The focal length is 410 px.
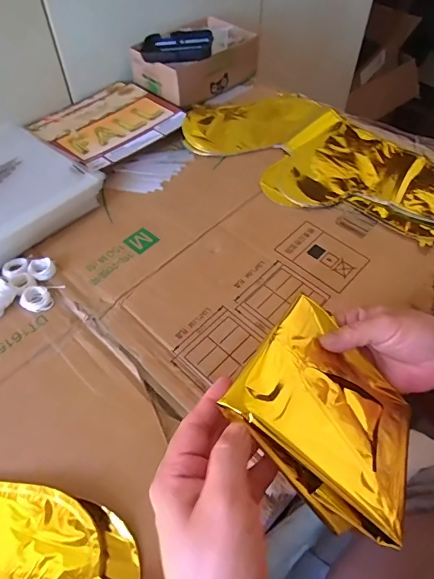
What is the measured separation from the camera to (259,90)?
0.702 metres

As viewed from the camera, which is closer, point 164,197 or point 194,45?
point 164,197

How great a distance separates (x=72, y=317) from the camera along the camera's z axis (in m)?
0.430

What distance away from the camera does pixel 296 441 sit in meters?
0.270

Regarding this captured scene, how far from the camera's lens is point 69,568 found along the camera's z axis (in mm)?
300

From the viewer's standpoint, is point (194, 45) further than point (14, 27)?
Yes

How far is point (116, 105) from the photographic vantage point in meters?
0.661

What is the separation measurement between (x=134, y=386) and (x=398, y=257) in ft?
1.083

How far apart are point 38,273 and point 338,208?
0.373 m

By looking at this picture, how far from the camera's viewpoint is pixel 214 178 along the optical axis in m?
0.565

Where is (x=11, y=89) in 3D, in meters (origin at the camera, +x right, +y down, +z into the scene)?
(-0.314, -0.306, 0.609)

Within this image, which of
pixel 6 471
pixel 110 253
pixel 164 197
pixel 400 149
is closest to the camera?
pixel 6 471

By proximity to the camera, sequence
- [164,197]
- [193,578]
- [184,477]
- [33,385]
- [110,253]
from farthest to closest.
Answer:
[164,197] → [110,253] → [33,385] → [184,477] → [193,578]

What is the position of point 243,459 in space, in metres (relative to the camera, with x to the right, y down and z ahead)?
(0.015, 0.095, 0.237)

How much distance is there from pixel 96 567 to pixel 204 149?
0.506 metres

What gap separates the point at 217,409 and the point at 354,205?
14.27 inches

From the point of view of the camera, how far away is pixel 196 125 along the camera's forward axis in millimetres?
643

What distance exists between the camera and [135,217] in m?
0.521

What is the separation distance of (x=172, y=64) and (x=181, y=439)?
0.581 m

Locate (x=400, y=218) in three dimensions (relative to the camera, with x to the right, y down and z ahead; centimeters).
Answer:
(23.3, -9.0, 52.7)

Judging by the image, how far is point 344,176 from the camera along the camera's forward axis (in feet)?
1.834

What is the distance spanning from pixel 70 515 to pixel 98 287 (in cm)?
22.1

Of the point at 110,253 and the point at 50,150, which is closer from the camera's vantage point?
the point at 110,253
